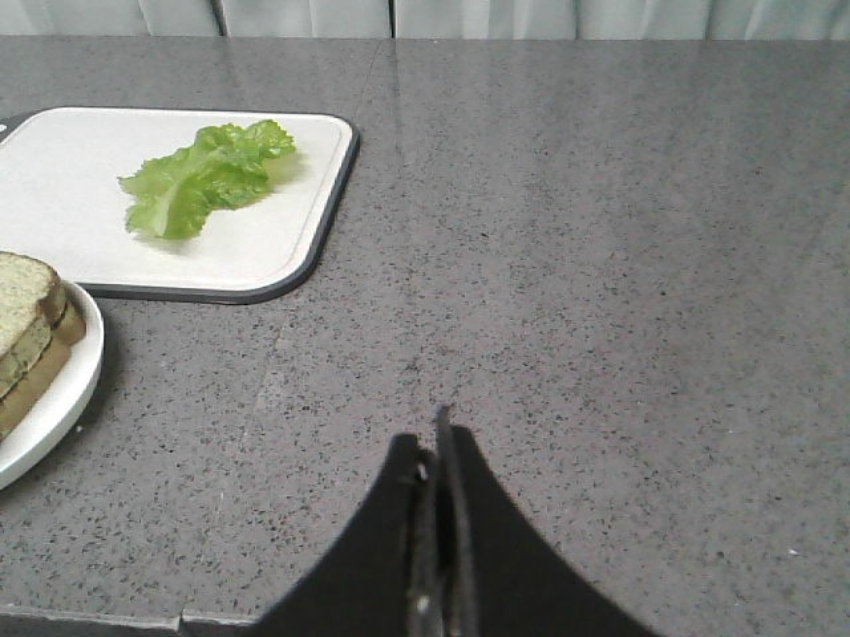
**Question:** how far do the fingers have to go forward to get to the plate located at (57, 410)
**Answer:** 0.212 meters

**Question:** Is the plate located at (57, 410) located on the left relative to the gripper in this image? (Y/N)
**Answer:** Y

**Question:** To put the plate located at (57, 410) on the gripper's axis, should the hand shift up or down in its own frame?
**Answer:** down

